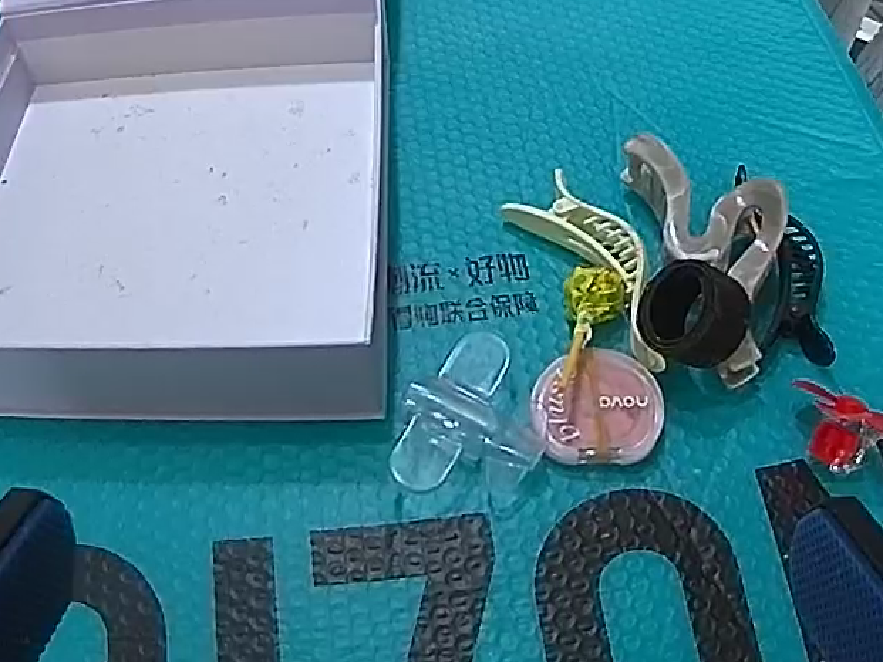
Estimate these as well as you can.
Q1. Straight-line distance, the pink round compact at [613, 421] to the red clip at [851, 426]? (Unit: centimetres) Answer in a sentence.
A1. The actual distance between the pink round compact at [613, 421] and the red clip at [851, 426] is close to 10.2 centimetres.

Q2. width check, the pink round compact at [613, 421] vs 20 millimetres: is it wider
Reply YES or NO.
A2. YES

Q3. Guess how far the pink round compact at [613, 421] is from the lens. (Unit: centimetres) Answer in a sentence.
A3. The pink round compact at [613, 421] has a depth from the camera of 34.0 centimetres.

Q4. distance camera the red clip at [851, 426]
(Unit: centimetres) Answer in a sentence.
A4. The red clip at [851, 426] appears at a camera distance of 32.5 centimetres.

